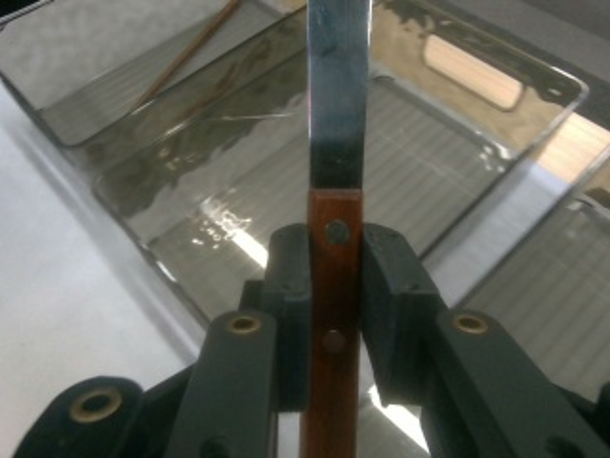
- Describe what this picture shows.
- A dark gripper holds a flat metal-bladed tool by its brown riveted handle above clear plastic bins with ridged bottoms on a pale surface.
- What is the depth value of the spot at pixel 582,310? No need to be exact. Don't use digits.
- twenty-six centimetres
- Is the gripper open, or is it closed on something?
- It is closed on a wooden handle.
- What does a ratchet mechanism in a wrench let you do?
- It lets you keep turning a fastener in one direction without taking the wrench off between strokes.
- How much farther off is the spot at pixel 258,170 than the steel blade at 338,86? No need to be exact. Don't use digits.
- twenty-three centimetres
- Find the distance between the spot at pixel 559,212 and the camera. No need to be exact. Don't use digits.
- thirty centimetres
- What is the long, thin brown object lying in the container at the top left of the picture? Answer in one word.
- Stick
